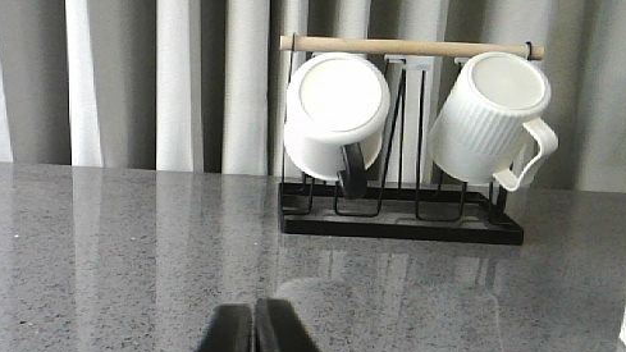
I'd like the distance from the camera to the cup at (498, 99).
517 mm
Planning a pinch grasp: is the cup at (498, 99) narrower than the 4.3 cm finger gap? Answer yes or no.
no
